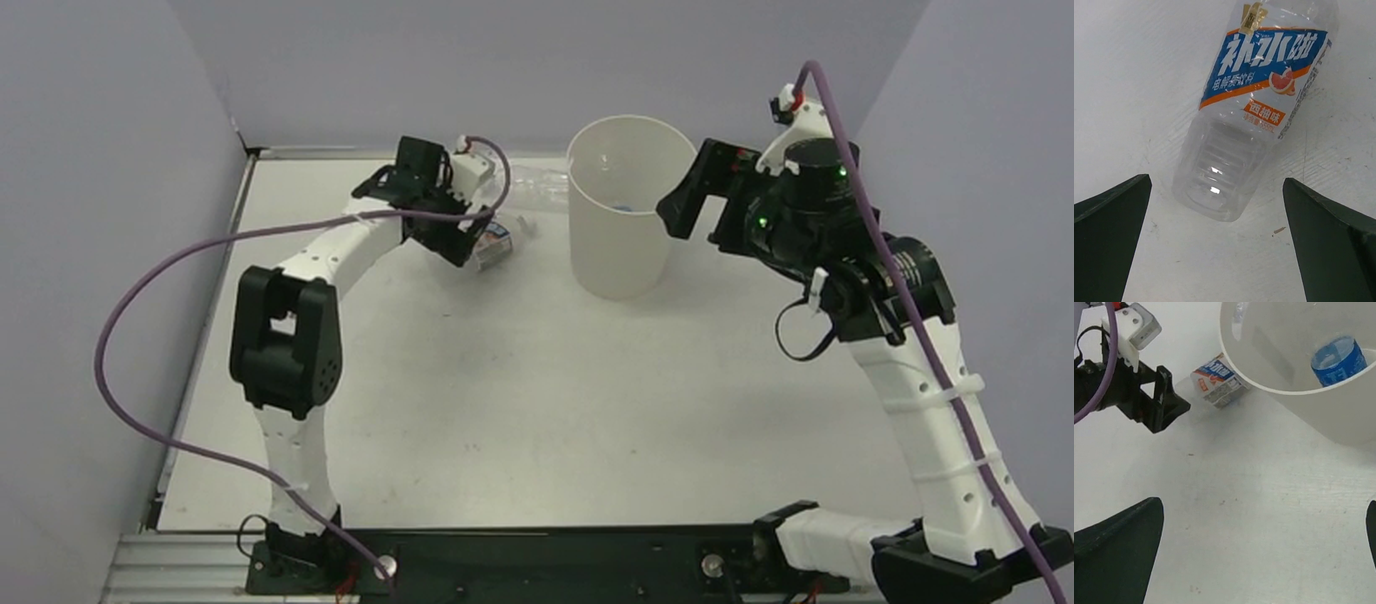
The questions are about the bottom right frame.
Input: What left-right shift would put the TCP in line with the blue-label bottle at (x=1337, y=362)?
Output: Right by 86 mm.
